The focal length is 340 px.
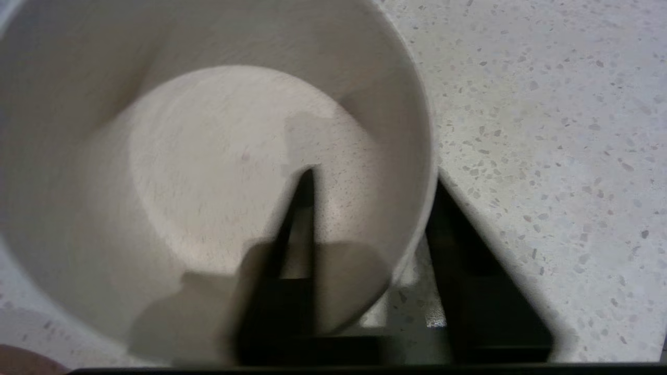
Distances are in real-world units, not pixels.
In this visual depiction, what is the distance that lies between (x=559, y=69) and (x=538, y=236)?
9.0 centimetres

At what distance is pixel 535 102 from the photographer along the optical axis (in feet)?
0.563

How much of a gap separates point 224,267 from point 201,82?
83 millimetres

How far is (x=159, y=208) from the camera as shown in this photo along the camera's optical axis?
14.0 cm

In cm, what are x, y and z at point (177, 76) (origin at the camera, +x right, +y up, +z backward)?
(-6.8, 5.2, -15.1)

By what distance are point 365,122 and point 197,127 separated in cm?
7.3

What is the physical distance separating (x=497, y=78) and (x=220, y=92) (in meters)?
0.139

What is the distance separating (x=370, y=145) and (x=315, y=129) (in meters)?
0.028

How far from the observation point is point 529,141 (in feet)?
0.545

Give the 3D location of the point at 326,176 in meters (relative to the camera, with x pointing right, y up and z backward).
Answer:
(-0.002, 0.007, -0.146)

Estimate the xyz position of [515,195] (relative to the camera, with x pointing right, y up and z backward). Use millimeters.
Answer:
(87, -1, -158)

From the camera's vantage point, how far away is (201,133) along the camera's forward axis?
0.148 m

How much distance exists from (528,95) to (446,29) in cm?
5.6

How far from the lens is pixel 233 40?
0.142m

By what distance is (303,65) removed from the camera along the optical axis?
0.147 m

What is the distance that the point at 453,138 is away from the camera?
16.4cm

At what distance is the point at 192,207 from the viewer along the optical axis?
142 mm

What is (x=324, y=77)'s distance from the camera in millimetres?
148
